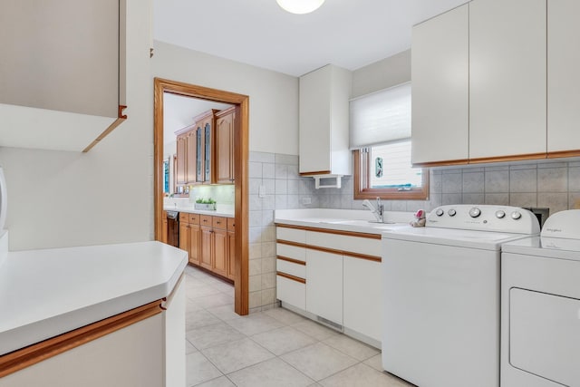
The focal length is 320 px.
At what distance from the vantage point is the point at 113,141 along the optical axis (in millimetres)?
1427

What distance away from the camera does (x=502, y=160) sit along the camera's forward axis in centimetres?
192

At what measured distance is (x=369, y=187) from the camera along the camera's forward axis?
318 centimetres

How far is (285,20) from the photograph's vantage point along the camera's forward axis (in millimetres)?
2324

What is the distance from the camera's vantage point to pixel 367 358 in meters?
2.24

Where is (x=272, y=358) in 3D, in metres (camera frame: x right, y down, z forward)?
(-0.12, 1.15, 2.24)

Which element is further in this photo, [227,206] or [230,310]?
[227,206]

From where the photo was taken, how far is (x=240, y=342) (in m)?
2.49

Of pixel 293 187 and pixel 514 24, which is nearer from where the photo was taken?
pixel 514 24

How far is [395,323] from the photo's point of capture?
198 cm

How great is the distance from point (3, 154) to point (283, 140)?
2.43 metres

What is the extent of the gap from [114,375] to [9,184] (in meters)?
0.95

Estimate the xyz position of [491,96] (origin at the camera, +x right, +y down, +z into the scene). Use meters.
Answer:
(1.23, -0.59, 1.96)

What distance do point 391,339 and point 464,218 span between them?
917 millimetres

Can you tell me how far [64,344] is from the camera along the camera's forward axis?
615 mm

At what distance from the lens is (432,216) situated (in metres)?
2.31

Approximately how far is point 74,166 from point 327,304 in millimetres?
2113

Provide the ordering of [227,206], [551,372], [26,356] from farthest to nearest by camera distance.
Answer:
[227,206], [551,372], [26,356]

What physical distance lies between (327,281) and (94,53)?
7.69ft

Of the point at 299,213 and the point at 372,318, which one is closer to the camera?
the point at 372,318

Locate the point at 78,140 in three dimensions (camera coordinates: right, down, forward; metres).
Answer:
(-0.75, -0.19, 1.14)

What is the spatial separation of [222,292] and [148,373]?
3.13m

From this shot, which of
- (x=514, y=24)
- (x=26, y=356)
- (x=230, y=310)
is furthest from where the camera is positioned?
(x=230, y=310)
